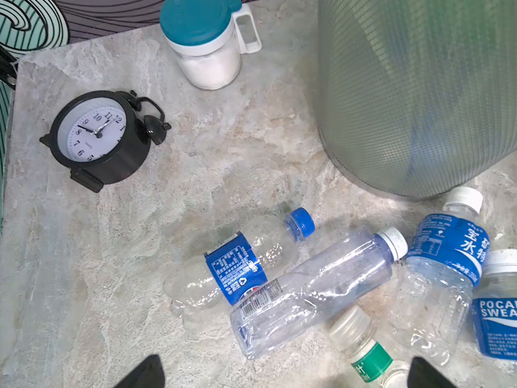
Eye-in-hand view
What's the remaining forward stroke to the green label @ 372,365?
A) 3.6 inches
B) 5.9 inches
Answer: A
Is the separation between the black alarm clock and the tool tip below 20 inches?
A) No
B) Yes
Answer: B
What distance is the white jar @ 197,19 from the camera at?
A) 5.7 inches
B) 12.3 inches
C) 1.2 inches
D) 2.7 inches
Answer: B
What move in the plane normal to the approach direction makes the tool tip face the white jar @ 197,19 head-on?
A) right 3.8 inches, up 5.2 inches
B) left 3.8 inches, down 5.2 inches
C) right 3.8 inches, down 5.2 inches
D) left 3.8 inches, up 5.2 inches
Answer: D
To get my fingers lined up with the green label @ 372,365, which way and how far do I move sideways?
A) right 3.0 inches
B) left 3.0 inches
Answer: A
